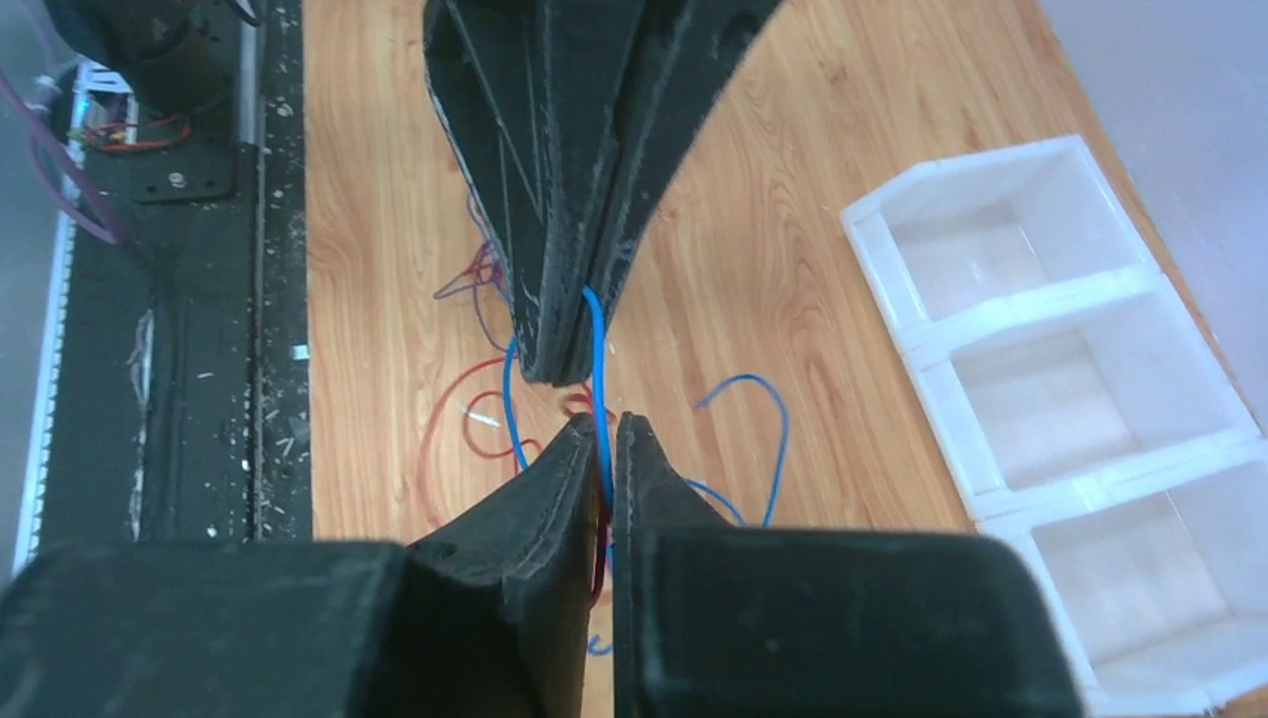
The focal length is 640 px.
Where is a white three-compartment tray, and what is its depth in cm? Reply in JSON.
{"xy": [1098, 433], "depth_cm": 48.0}
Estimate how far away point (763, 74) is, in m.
0.576
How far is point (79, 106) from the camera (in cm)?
49.3
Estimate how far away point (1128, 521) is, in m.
0.457
